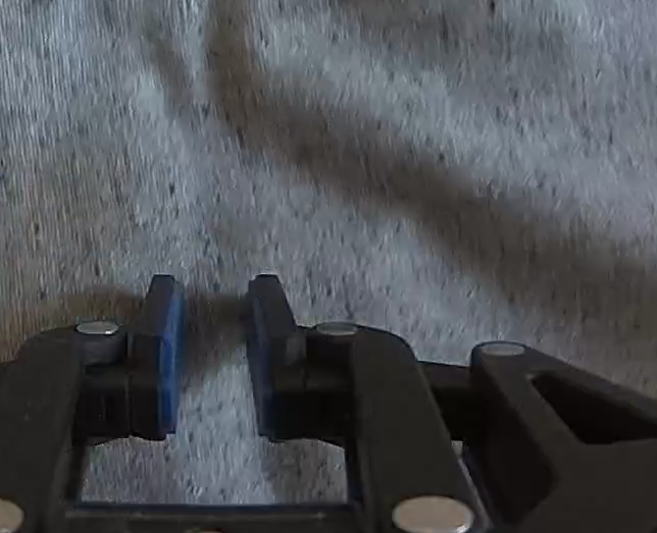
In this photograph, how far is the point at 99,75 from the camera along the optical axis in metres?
0.167

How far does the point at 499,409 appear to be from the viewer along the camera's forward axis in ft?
0.295

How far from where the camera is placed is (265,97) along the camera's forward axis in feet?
0.561

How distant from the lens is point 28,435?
7.4 centimetres

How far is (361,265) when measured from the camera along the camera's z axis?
0.175 meters

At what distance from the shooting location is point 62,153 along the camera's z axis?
0.533ft

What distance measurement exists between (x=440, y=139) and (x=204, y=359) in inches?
2.97

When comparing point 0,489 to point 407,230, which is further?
point 407,230

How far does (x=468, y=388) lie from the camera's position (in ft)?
0.324

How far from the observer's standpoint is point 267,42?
171 mm

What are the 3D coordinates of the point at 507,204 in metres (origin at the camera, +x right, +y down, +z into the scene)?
(0.044, -0.014, 0.184)

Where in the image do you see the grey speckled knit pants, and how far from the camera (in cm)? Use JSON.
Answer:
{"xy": [103, 146], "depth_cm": 16.4}

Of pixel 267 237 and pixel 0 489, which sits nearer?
pixel 0 489

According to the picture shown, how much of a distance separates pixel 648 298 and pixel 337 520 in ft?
0.485

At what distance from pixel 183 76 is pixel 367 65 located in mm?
44

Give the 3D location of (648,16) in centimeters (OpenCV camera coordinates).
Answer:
(9.7, -6.9, 20.4)

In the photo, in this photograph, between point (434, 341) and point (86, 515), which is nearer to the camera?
point (86, 515)
